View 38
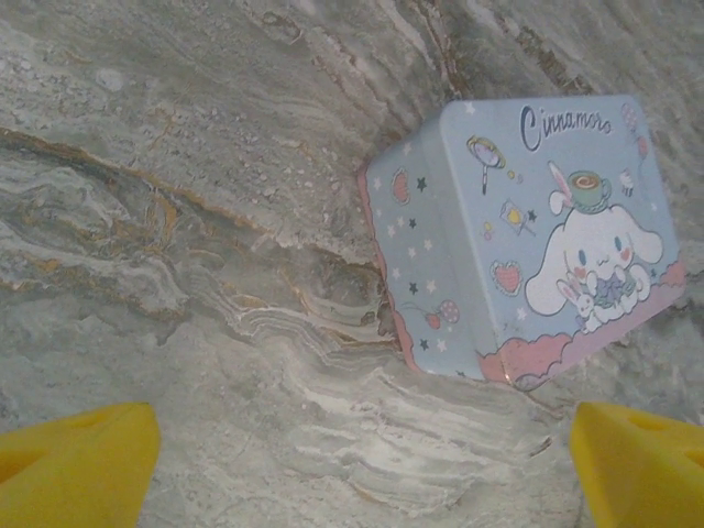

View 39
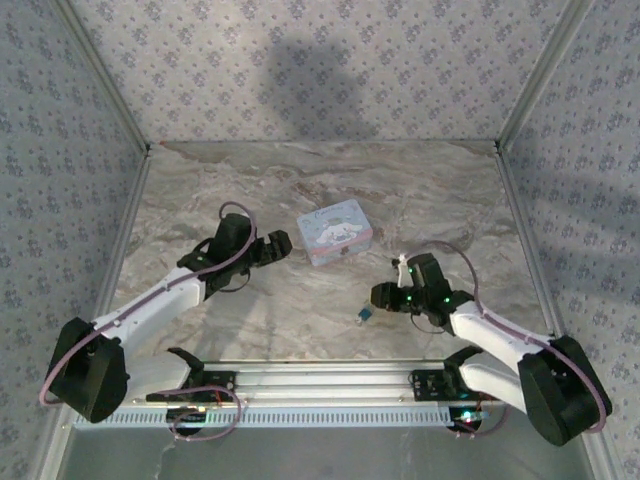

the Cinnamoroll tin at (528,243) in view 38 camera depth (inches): 7.7
